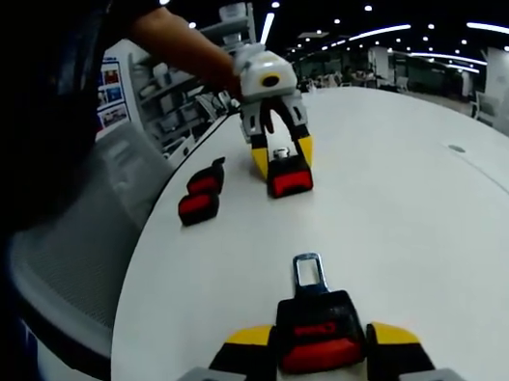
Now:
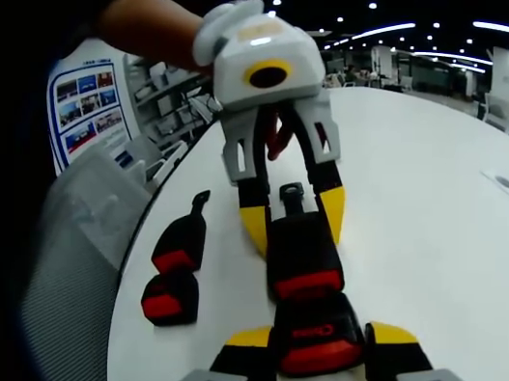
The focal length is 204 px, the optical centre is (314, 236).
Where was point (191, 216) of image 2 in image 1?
[215, 165]
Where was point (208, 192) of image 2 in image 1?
[223, 158]
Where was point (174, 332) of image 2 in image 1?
[198, 226]
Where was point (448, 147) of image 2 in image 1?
[413, 128]
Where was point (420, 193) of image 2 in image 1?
[375, 152]
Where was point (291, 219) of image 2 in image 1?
[281, 159]
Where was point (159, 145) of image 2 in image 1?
[162, 141]
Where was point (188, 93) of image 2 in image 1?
[189, 92]
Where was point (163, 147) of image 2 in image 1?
[165, 143]
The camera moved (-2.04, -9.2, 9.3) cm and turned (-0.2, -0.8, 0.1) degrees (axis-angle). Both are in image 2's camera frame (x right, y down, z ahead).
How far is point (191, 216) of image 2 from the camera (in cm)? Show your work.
Match in image 1: (215, 165)
Lens distortion: too large to triangulate
Depth ~ 19.3 cm
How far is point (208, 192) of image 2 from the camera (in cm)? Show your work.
Match in image 1: (223, 158)
Lens distortion: too large to triangulate
Depth ~ 26.6 cm
